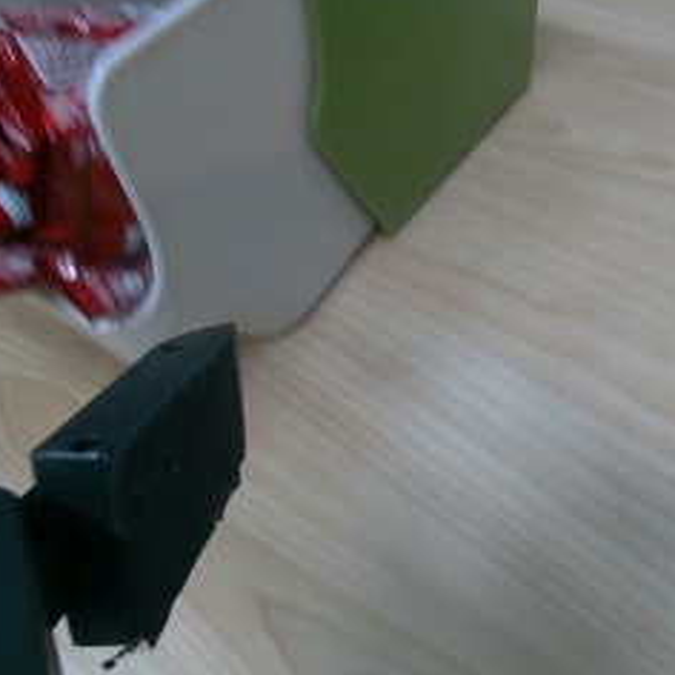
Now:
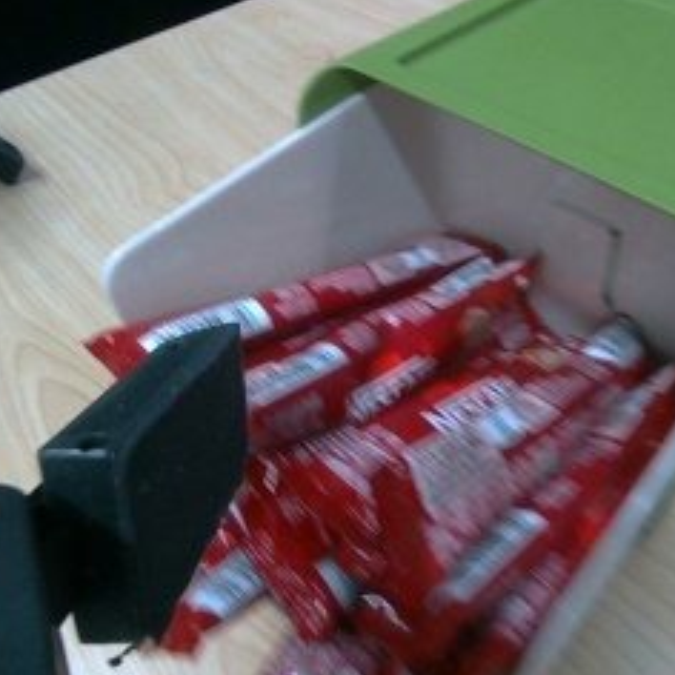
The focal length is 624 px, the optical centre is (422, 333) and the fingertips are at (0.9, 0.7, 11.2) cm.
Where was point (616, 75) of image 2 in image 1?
out of view
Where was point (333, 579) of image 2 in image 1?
[4, 199]
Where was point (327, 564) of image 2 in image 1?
[0, 187]
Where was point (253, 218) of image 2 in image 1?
out of view
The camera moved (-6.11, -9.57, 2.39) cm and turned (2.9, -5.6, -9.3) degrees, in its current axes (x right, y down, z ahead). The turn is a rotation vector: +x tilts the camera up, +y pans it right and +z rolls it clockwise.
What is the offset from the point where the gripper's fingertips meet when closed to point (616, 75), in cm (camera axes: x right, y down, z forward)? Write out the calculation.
In image 1: out of view, so can't triangulate
Depth by eye ≈ 18.4 cm
Right of the camera = (x − centre x) × depth / focal length = (616 − 422) × 18.4 / 624 = 5.7 cm
Down from the camera = (y − centre y) × depth / focal length = (75 − 333) × 18.4 / 624 = -7.6 cm
Offset = (right, down, depth) − fingertips = (5.7, -7.6, 18.4) − (0.9, 0.7, 11.2) = (4.8, -8.3, 7.2) cm
Between the fingers? no
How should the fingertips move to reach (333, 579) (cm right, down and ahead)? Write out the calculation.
In image 1: (4, 199)
Lens distortion: small
With the camera's turn undone = (4, 199) rotated by (-2.9, 5.6, 9.3) degrees = (113, 182)
Shift in y = 182 − 579 = -397 px
Pixels from centre = 182 − 333 = -151 px
Depth = (focal length × move down − pixels from centre × move ahead) / shift = (624 × (-9.57) − (-151) × 2.39) / (-397) = (-5971.68 − (-360.89)) / (-397) = -5610.79 / (-397) = 14.1 cm
Right of the camera = (x − centre x) × depth / focal length = (333 − 422) × 14.1 / 624 = -2.0 cm
Down from the camera = (y − centre y) × depth / focal length = (579 − 333) × 14.1 / 624 = 5.6 cm
Offset = (right, down, depth) − fingertips = (-2.0, 5.6, 14.1) − (0.9, 0.7, 11.2) = (-2.9, 4.9, 2.9) cm
Between the fingers? no
